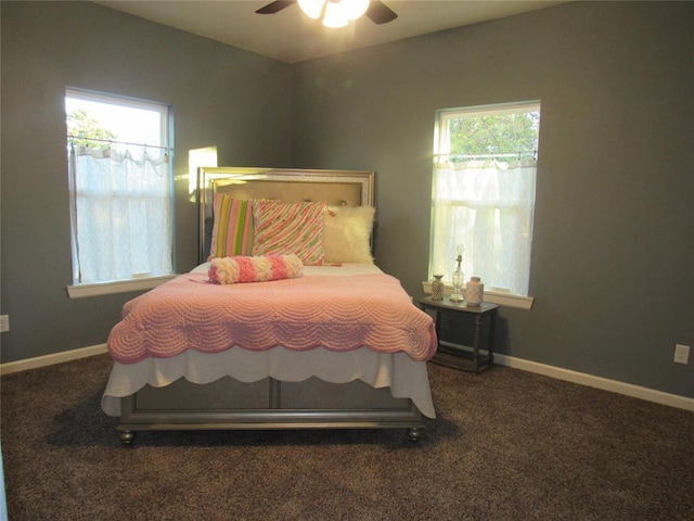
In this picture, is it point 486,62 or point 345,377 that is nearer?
point 345,377

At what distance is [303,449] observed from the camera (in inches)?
88.3

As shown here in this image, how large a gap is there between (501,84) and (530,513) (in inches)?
112

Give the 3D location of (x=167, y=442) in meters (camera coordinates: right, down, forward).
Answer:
(-0.89, 0.90, 2.29)

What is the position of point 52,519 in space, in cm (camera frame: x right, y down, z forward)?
(-111, 97, 174)

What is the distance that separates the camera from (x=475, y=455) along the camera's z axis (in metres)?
2.24

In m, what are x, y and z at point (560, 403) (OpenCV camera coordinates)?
(1.32, 0.88, 2.87)

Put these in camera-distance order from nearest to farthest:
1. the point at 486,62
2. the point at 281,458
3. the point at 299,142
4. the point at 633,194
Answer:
the point at 281,458, the point at 633,194, the point at 486,62, the point at 299,142

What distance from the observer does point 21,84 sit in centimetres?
305

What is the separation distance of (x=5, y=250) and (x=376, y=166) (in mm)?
2861

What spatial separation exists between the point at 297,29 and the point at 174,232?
199cm

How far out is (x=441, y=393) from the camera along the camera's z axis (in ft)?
9.78

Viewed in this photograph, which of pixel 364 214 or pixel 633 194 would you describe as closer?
pixel 633 194

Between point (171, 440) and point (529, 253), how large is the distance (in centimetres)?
266

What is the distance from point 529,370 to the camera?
3.43m

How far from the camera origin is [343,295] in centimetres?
225

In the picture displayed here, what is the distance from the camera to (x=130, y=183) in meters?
3.65

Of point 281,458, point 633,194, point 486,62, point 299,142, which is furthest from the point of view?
point 299,142

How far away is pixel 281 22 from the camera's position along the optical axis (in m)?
3.67

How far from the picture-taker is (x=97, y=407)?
2658 millimetres

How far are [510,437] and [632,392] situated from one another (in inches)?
45.7

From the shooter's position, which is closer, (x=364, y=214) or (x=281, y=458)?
(x=281, y=458)

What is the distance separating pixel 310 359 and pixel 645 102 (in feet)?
8.40
